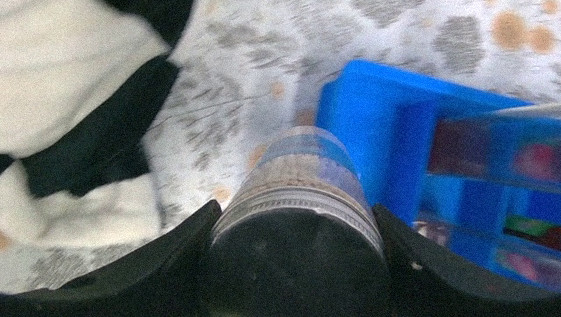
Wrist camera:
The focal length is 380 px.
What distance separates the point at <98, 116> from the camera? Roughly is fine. 12 in
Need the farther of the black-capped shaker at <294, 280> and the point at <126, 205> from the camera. The point at <126, 205>
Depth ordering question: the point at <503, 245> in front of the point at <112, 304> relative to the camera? No
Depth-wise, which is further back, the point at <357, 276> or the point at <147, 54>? The point at <147, 54>
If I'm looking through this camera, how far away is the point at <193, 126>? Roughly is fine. 14 in
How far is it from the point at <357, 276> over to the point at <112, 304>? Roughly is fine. 2 in
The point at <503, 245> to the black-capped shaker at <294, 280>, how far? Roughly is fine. 10 in
